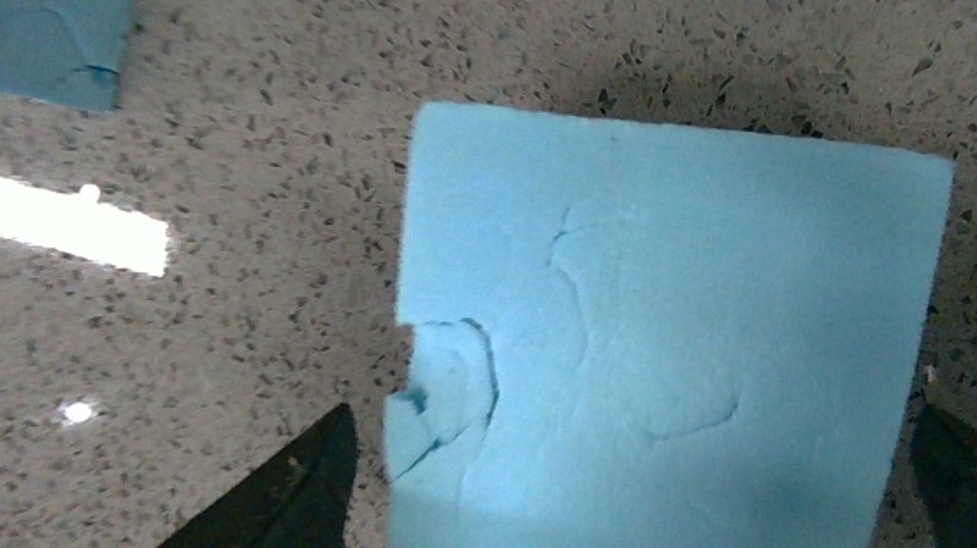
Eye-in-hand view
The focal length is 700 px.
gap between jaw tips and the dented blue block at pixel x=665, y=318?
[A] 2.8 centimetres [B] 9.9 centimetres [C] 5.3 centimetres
[A] 2.8 centimetres
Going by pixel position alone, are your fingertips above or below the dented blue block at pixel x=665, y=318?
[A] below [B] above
[A] below
